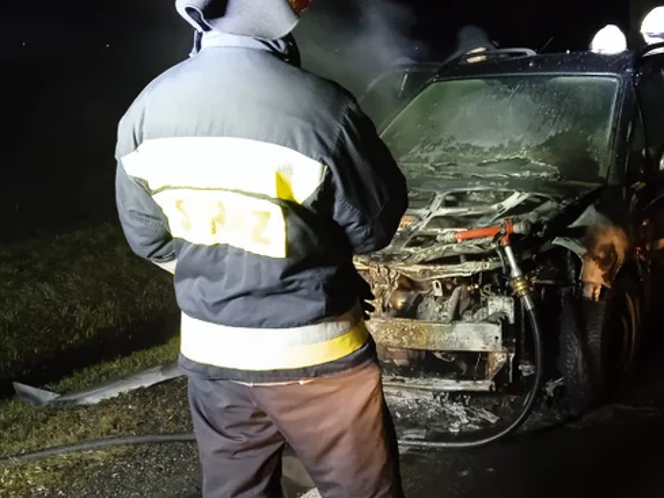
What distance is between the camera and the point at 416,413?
5045 mm

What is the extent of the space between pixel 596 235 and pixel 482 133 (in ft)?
3.95

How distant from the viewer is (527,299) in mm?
4488

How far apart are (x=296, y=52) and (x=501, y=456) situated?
2504 mm

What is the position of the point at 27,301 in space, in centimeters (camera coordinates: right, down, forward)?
(-206, 36, 658)

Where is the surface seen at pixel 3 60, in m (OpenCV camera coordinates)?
(-3.48, -1.99, 10.37)

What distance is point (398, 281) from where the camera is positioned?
481cm

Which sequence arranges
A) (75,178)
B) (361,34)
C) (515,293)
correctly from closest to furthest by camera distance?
(515,293) < (75,178) < (361,34)

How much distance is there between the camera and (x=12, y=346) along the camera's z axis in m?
5.90

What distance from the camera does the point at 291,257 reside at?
259 centimetres

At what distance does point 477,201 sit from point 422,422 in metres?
1.19

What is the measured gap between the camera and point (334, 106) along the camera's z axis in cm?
260

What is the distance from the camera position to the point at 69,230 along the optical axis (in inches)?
359

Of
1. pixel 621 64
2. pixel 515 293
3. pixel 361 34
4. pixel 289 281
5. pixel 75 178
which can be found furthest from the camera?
pixel 361 34

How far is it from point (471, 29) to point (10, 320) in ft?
51.0

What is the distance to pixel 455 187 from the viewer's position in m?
5.30

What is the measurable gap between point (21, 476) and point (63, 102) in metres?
7.24

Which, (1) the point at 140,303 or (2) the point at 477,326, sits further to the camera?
(1) the point at 140,303

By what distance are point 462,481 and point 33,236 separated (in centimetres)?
586

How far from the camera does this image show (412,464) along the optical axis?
14.8ft

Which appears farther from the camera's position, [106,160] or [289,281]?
[106,160]

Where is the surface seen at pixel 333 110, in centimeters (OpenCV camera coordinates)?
(0, -37, 260)

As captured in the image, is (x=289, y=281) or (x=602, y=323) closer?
(x=289, y=281)
